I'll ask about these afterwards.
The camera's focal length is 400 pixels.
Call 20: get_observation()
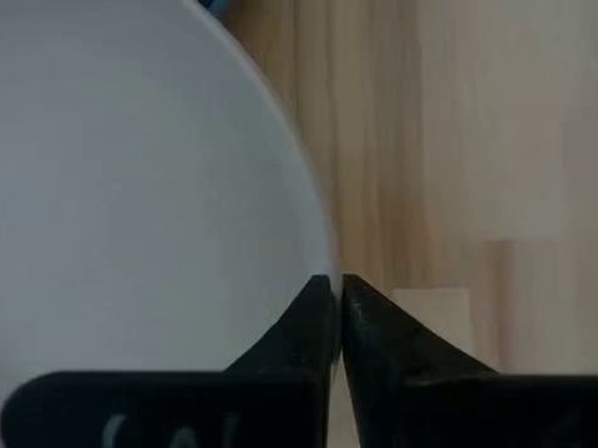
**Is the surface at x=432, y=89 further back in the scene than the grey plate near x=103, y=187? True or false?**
True.

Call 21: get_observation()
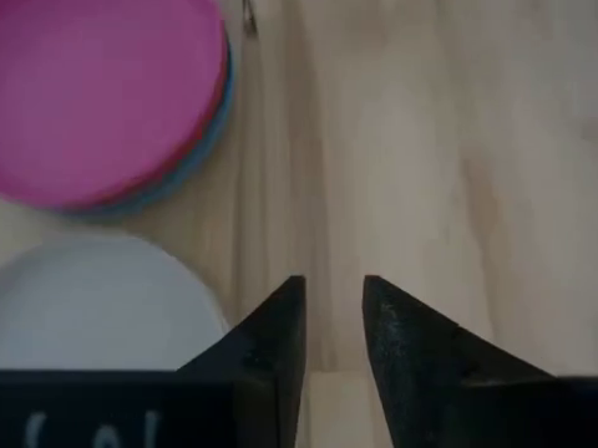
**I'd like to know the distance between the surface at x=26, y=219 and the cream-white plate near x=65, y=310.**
They're about 112 mm apart.

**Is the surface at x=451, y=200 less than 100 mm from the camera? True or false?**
False.

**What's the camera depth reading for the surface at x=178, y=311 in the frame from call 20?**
Somewhere near 137 mm.

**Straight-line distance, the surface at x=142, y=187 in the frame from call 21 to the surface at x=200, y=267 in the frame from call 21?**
Straight line: 80 mm.

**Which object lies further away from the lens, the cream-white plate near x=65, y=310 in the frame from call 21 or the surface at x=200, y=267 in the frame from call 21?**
Probably the surface at x=200, y=267 in the frame from call 21.

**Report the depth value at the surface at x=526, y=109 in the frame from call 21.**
Maybe 313 mm.

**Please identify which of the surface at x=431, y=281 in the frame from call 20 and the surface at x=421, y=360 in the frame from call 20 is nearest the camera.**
I'd say the surface at x=421, y=360 in the frame from call 20.

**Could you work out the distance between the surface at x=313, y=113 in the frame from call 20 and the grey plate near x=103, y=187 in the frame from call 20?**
roughly 131 mm

